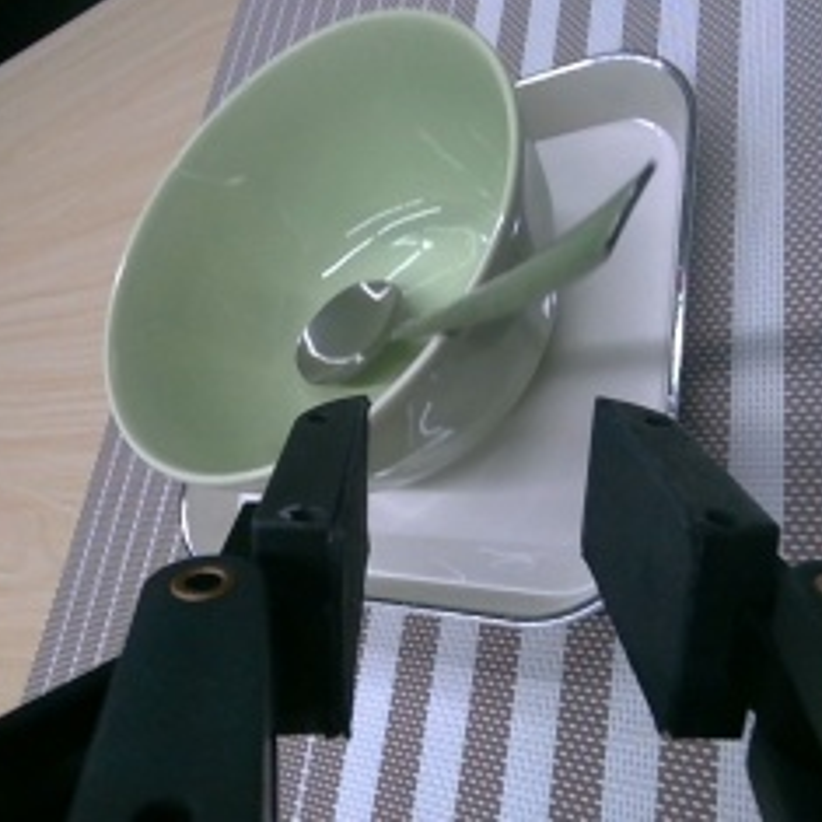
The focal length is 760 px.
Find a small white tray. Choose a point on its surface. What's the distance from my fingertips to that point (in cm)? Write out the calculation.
Where the fingertips would meet: at (465, 446), depth: about 11.2 cm
Small white tray: at (473, 533), depth: about 19.4 cm
Forward = object depth - fingertip depth = 19.4 - 11.2 = 8.2 cm
Right of the fingertips: about 0.9 cm
Down from the fingertips: about 2.7 cm
Distance = sqrt(forward^2 + right^2 + down^2) = sqrt(8.2^2 + 0.9^2 + 2.7^2) = 8.7 cm
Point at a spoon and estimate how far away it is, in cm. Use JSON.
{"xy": [358, 323], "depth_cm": 21.8}
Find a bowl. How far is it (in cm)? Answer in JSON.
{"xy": [348, 180], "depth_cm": 21.8}
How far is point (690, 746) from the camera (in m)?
0.150
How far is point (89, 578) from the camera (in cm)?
28.2
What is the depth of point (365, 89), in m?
0.199
